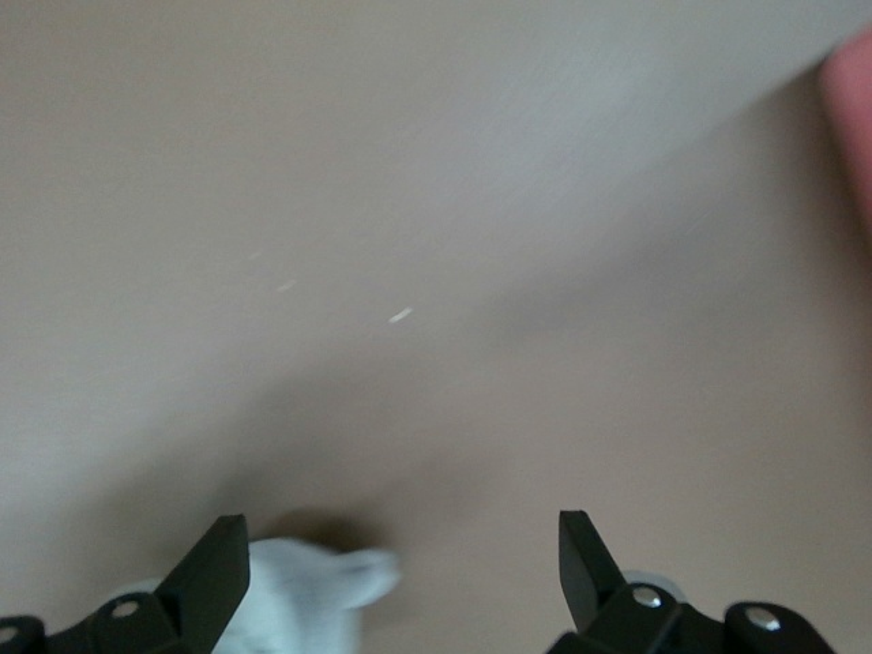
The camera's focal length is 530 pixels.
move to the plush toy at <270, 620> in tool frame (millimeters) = 75 left; 103 down; 96 forward
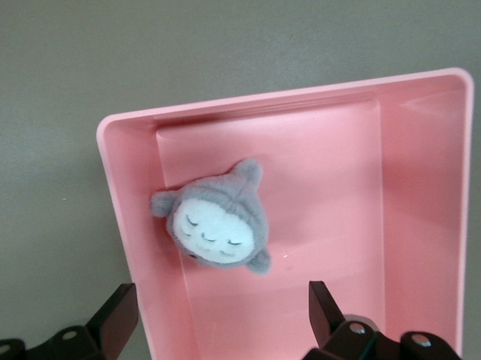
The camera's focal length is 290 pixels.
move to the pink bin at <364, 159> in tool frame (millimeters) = 135 right; 66 up; 133 forward
